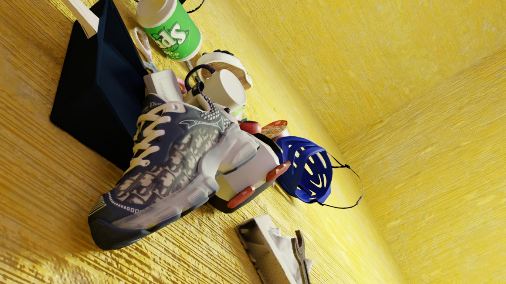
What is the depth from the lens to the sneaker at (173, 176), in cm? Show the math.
Opposite edges: (92, 238), (226, 107)
True size parallel to the image plane ≈ 21.0 cm
Apparent size = sqrt((226 - 92)^2 + (238 - 107)^2) = 187 px
Focal length ≈ 400 px
Depth = focal length * true size / apparent size = 400 * 21.0 / 187 = 44.9 cm
